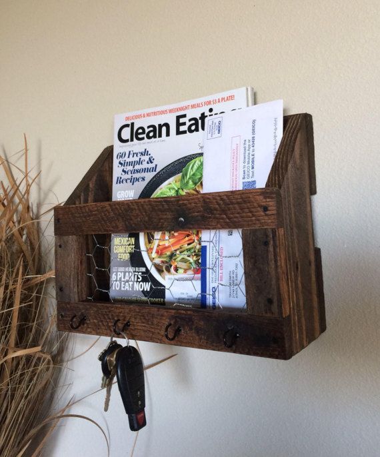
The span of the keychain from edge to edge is 50 millimeters.
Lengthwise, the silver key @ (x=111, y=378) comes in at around 78 millimeters.
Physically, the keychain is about 113 millimeters in length.
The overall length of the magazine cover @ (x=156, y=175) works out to 249 millimeters.
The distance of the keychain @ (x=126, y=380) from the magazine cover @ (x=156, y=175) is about 257 millimeters.
